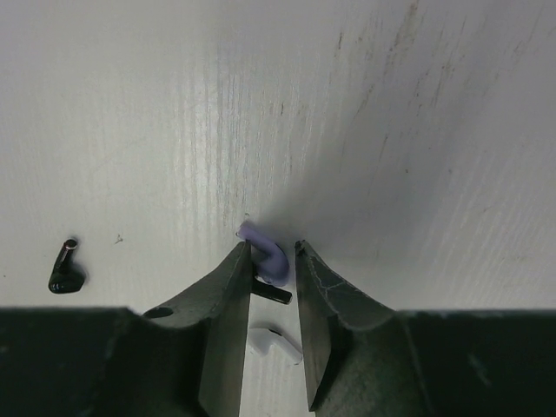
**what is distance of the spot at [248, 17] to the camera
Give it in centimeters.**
Depth: 11.7 centimeters.

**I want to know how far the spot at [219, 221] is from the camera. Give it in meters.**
Roughly 0.154 meters.

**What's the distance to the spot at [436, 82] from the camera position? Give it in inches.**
Roughly 4.5 inches from the viewpoint.

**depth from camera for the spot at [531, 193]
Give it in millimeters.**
123 millimeters.

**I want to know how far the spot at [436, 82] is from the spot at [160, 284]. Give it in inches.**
Just about 6.1 inches.

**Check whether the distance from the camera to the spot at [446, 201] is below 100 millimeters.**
no

